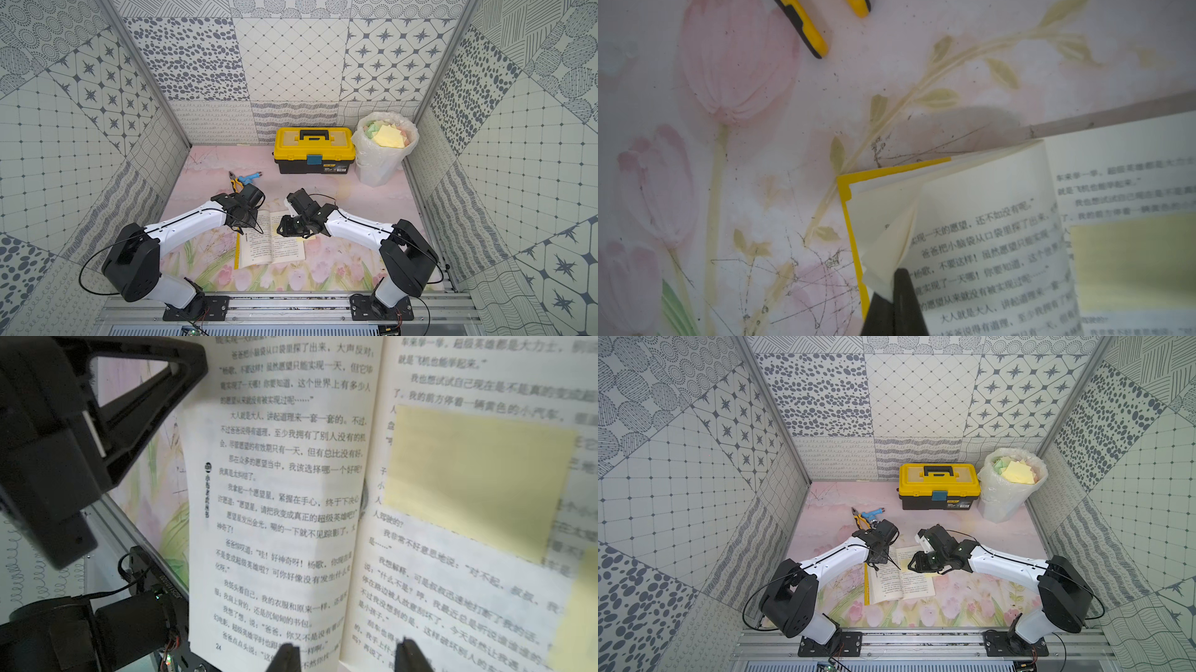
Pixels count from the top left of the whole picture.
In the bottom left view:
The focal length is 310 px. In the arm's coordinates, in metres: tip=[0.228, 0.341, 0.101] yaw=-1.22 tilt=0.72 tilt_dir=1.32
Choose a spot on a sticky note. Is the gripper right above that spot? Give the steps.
Sticky note: at (476, 478)
Where the gripper would land: (433, 580)
Error right in the picture ≈ 0.019 m
Error up in the picture ≈ 0.048 m
Picture right, in the arm's axes = (cos(yaw), sin(yaw)) = (cos(-1.22), sin(-1.22)) = (0.344, -0.939)
Picture up, in the arm's axes = (-sin(yaw), cos(yaw)) = (0.939, 0.344)
Move = error right * picture right + error up * picture up = 0.019 * (0.344, -0.939) + 0.048 * (0.939, 0.344) = (0.052, -0.001) m
Target = tip + move = (0.228, 0.341) + (0.052, -0.001) = (0.280, 0.340) m
Length of the move = sqrt(0.052^2 + (-0.001)^2) = 0.052 m
Lined up (within 0.02 m)? 0.052 >= 0.02, so no
